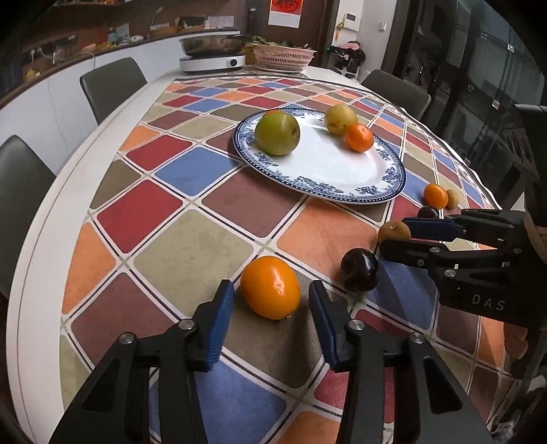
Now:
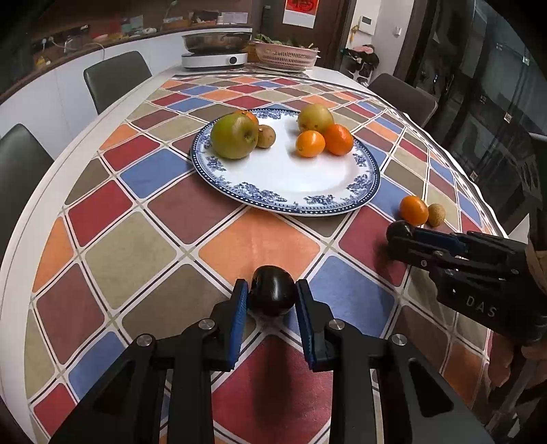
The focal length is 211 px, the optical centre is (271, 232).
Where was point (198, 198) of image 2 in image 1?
[257, 193]
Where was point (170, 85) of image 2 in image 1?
[175, 88]
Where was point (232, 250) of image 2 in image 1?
[307, 239]
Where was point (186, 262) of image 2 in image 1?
[265, 254]
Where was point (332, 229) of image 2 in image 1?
[381, 215]
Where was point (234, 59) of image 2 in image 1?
[235, 61]
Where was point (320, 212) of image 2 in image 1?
[372, 200]
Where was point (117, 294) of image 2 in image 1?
[192, 299]
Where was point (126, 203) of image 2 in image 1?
[174, 201]
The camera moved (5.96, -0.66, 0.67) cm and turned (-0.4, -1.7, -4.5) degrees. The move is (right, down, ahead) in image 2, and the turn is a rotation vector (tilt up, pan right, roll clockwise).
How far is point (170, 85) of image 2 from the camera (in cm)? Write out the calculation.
Same point in image 1: (175, 88)
Lens distortion: too large to triangulate
Depth ≈ 40.1 cm
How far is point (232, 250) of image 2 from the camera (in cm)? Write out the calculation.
Same point in image 1: (307, 239)
Lens distortion: small
With the camera's turn undone = (307, 239) rotated by (0.4, 1.7, 4.5) degrees = (313, 241)
Disparity in x = 313 − 232 = 81 px
Pixels from centre = 313 − 271 = 42 px
Depth = (focal length × move right − pixels from centre × move ahead) / disparity = (211 × 5.96 − 42 × 0.67) / 81 = (1257.56 − 28.14) / 81 = 1229.42 / 81 = 15.2 cm
